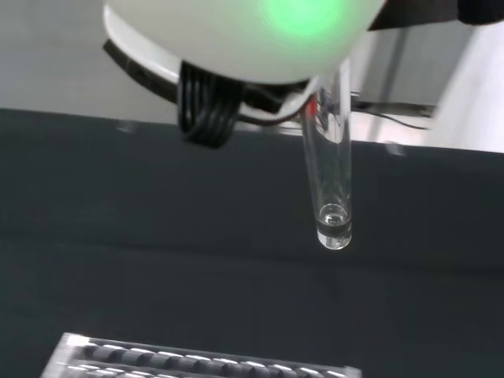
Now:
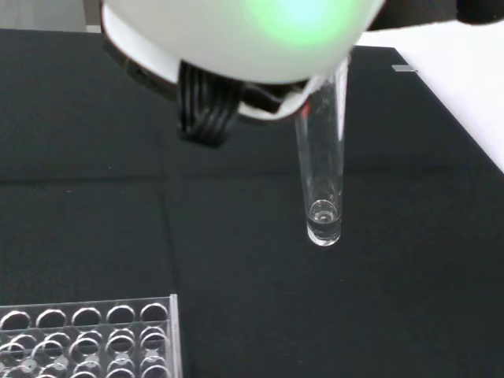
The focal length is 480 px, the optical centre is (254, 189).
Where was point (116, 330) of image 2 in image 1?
out of view
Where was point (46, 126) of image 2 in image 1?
[241, 208]
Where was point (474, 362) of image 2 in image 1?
out of view
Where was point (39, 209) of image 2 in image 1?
[237, 278]
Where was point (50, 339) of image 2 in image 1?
out of view
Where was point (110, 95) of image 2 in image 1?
[291, 185]
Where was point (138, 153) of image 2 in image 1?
[316, 238]
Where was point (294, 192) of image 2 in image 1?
[464, 292]
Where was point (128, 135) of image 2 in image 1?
[307, 221]
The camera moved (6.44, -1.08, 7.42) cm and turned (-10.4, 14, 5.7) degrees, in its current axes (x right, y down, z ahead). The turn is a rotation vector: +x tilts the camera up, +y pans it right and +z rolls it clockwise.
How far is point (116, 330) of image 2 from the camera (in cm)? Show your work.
Match in image 1: out of view, so can't triangulate
Depth ≈ 41.8 cm
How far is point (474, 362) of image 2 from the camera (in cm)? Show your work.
Match in image 1: out of view, so can't triangulate
Depth ≈ 46.7 cm
